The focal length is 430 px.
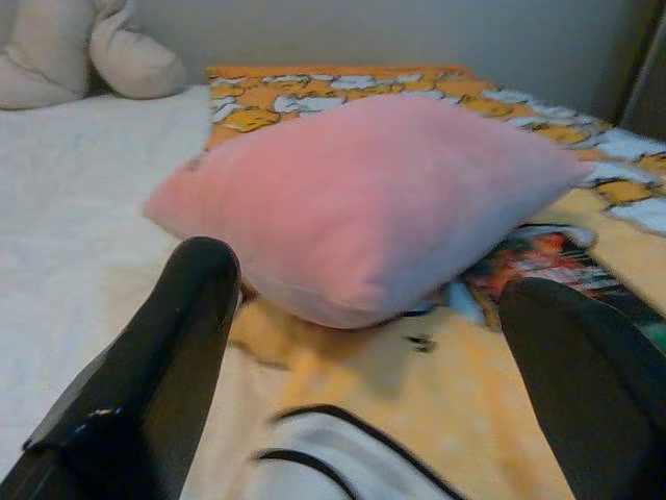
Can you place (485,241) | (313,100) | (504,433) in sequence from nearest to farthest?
(504,433)
(485,241)
(313,100)

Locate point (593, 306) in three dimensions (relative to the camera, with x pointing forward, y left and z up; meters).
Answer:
(0.079, -0.048, -0.010)

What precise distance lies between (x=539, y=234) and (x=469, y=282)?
0.418 ft

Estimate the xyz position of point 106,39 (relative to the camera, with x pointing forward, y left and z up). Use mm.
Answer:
(1003, 550, 508)

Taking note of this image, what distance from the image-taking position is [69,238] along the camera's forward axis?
0.51 metres

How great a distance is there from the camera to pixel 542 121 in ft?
2.94

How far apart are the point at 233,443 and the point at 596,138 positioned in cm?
85.2

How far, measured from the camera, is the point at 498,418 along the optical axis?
26.3 centimetres

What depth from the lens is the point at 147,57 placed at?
1025mm

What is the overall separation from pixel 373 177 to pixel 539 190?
0.22 meters

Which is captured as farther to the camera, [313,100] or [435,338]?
[313,100]

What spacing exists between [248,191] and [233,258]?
202 millimetres

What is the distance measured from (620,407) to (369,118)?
0.967ft

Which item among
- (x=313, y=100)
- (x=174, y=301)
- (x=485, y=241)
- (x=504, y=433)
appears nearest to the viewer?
(x=174, y=301)

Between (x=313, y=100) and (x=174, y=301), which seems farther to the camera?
(x=313, y=100)

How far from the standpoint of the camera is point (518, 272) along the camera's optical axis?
0.41 m

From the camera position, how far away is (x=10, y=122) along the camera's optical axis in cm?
88.5

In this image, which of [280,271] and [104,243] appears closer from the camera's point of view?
[280,271]

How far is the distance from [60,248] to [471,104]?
89.2 cm

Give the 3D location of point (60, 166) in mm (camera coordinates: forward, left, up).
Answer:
(704, 463, 143)

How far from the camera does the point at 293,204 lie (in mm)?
265

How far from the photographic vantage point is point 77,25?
98.0 cm

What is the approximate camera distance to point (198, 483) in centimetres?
26.5
